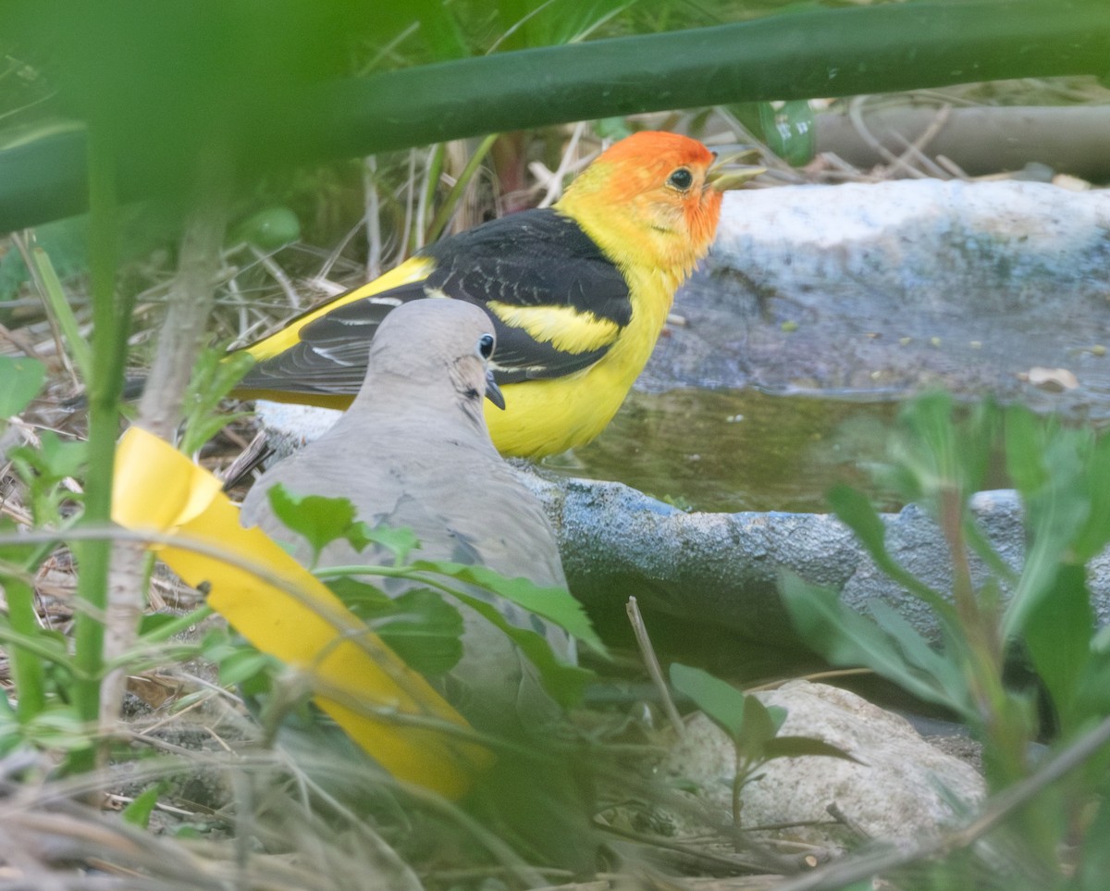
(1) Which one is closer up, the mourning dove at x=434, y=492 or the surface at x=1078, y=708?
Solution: The surface at x=1078, y=708.
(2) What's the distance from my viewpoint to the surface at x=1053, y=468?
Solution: Approx. 35.8 cm.
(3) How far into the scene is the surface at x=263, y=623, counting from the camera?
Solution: Approx. 37.8 cm.
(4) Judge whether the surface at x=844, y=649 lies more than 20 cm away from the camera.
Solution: Yes.
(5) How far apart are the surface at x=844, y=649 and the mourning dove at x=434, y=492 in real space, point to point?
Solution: Approx. 14.2 cm.
